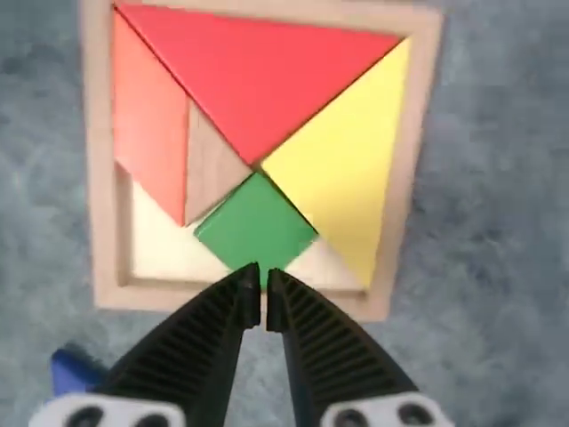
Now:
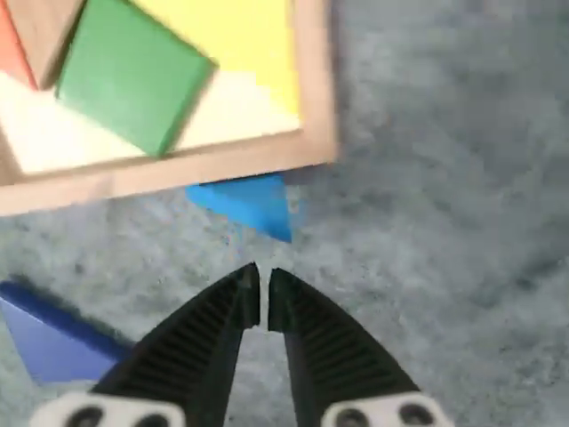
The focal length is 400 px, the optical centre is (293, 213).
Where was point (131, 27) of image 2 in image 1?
[270, 207]
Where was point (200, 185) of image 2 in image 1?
hidden
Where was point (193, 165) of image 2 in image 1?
hidden
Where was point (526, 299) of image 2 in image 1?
out of view
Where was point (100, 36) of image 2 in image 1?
[247, 206]
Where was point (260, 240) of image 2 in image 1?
hidden
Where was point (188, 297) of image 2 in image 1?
hidden
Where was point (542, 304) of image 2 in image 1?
out of view
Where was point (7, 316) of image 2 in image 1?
[61, 381]
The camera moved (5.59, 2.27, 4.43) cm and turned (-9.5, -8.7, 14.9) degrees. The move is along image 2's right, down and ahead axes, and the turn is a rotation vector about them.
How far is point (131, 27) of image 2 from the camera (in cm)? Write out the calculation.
Same point in image 1: (270, 207)
Lens distortion: small
With the camera's turn undone = (270, 207) rotated by (9.5, 8.7, -14.9) degrees = (321, 139)
Disparity in x = 321 − 131 = 190 px
Pixels from centre = 321 − 293 = 28 px
Depth = (focal length × move right − pixels from centre × move ahead) ÷ disparity = (400 × 5.59 − 28 × 4.43) ÷ 190 = (2236 − 124.04) ÷ 190 = 2111.96 ÷ 190 = 11.1 cm
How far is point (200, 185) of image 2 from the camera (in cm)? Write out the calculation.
Same point in image 1: hidden, so can't triangulate
Depth by eye ≈ 13.7 cm
